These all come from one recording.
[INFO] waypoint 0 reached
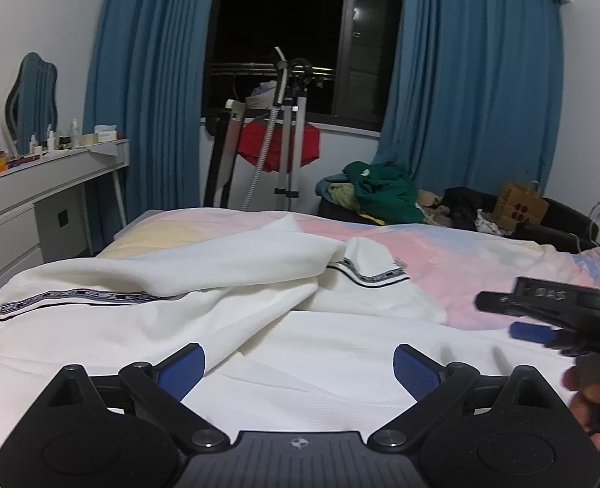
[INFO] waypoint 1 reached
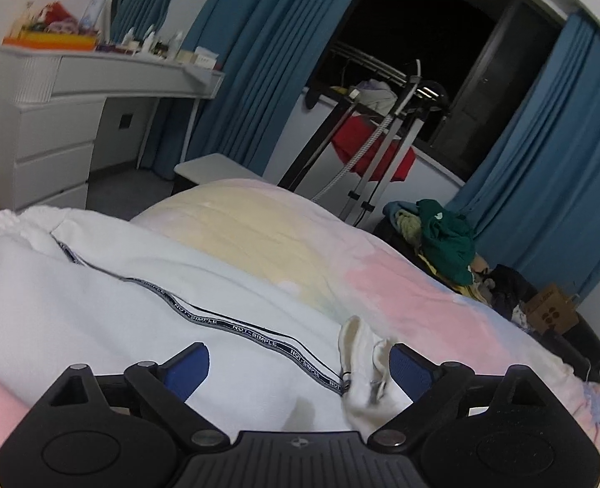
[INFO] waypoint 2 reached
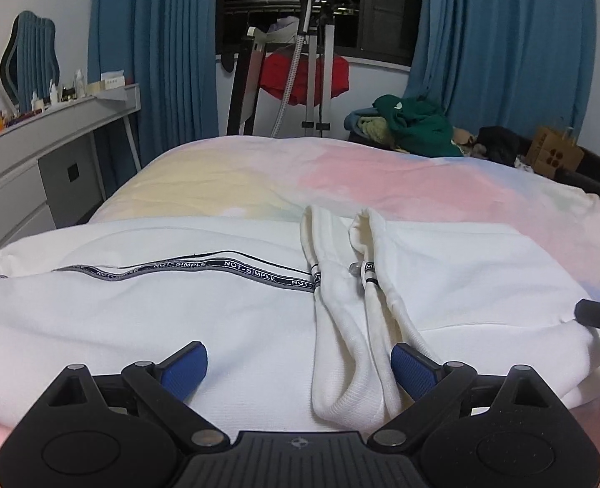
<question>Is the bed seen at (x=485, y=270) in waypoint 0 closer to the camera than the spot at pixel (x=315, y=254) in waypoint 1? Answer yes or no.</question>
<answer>No.</answer>
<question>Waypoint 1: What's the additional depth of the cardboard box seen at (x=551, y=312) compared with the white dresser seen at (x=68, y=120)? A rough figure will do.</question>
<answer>70 cm.</answer>
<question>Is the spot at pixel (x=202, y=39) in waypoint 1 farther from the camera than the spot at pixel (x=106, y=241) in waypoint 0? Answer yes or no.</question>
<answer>No.</answer>
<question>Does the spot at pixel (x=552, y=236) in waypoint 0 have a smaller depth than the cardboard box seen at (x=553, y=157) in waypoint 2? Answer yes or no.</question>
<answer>Yes.</answer>
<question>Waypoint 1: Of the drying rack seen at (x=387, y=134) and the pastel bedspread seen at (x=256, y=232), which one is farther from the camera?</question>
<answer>The drying rack.</answer>
